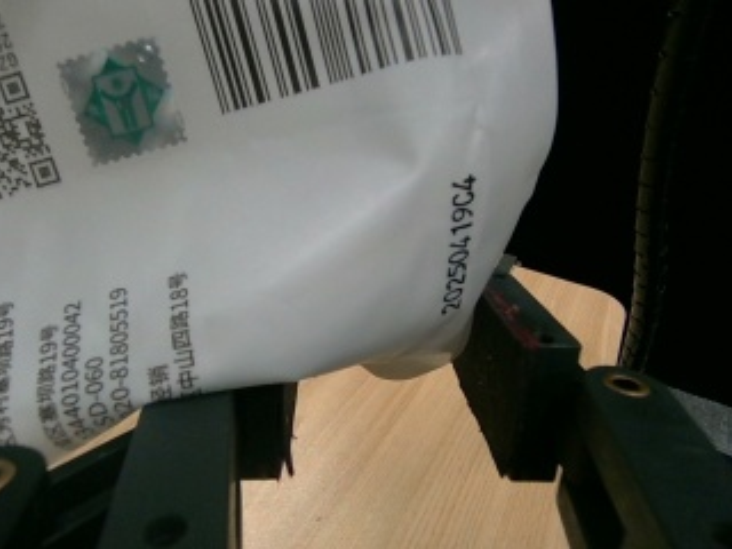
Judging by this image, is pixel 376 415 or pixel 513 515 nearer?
pixel 513 515

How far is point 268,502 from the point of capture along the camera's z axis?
0.208m

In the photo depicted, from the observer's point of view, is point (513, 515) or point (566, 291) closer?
point (513, 515)

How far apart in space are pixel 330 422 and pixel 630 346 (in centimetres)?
15.3

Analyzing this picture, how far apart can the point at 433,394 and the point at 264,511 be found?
0.362 ft

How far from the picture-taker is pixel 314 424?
247 millimetres

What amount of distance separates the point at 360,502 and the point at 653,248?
0.160m

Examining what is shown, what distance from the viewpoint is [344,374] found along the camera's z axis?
0.280 metres

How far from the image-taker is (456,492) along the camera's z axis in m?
0.221

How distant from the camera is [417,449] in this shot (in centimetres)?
24.0

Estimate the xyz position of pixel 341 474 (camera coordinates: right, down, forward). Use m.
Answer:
(-0.011, 0.091, 0.224)

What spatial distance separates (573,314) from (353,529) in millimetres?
218

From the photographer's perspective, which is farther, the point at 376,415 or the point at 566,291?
the point at 566,291

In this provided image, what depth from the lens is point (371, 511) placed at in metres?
0.209

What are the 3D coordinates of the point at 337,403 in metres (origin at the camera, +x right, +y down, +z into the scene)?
(-0.015, 0.068, 0.261)

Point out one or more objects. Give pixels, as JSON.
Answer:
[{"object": "pouch", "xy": [223, 195]}]

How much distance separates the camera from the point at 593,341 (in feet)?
1.053

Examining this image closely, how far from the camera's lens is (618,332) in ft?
1.083
